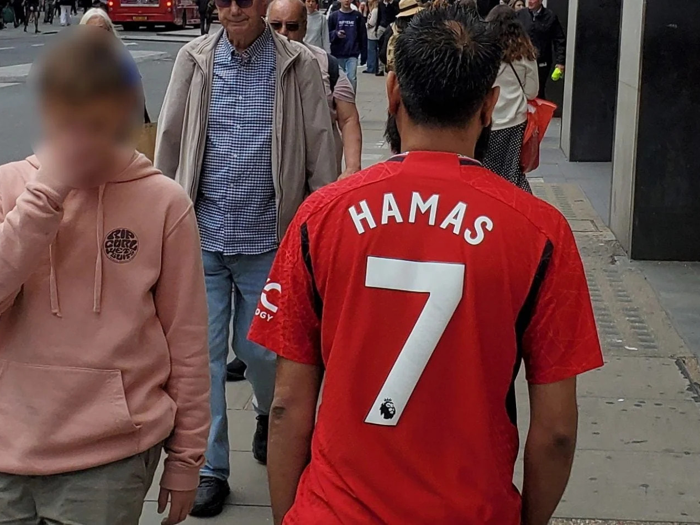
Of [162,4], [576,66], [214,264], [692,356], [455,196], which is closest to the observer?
[455,196]

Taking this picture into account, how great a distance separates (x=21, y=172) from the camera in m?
2.54

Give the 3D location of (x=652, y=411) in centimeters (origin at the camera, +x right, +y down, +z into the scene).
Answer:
(145, 71, 546)

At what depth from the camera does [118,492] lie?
8.51 feet

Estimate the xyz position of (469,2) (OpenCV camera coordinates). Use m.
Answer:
(0.41, -0.89, 3.93)

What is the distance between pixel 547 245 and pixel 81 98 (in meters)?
0.99

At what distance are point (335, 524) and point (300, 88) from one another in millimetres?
2571

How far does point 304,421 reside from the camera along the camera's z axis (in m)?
2.16

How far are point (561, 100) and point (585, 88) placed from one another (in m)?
4.33

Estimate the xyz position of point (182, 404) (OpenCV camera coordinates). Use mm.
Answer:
(-393, 332, 2682)

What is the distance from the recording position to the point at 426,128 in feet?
6.81

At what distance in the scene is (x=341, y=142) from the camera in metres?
4.91

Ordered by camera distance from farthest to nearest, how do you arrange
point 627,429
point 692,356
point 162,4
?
point 162,4 > point 692,356 > point 627,429

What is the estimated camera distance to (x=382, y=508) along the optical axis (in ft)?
6.59

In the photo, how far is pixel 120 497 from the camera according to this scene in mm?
2597

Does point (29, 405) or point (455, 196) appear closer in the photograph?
point (455, 196)

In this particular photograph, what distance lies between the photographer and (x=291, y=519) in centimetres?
211

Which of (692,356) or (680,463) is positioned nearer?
(680,463)

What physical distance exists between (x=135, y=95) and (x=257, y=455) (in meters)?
2.68

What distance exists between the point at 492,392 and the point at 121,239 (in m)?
0.95

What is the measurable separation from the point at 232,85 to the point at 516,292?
2.48m

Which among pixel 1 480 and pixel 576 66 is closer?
pixel 1 480

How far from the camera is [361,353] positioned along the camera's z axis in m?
2.04
